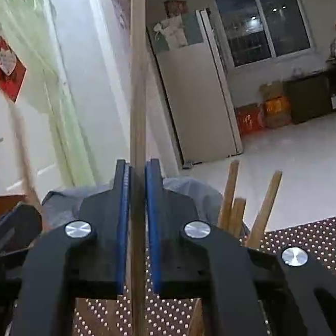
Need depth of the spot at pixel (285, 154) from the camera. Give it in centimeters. 304.2 cm.
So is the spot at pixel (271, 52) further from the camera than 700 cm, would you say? No.
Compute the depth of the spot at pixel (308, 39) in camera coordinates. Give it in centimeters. 391.7 cm.
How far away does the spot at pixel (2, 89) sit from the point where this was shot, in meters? 1.605 m.
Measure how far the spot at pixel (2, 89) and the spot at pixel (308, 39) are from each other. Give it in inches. 157.9 in.
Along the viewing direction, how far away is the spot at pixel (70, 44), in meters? 2.066 m.
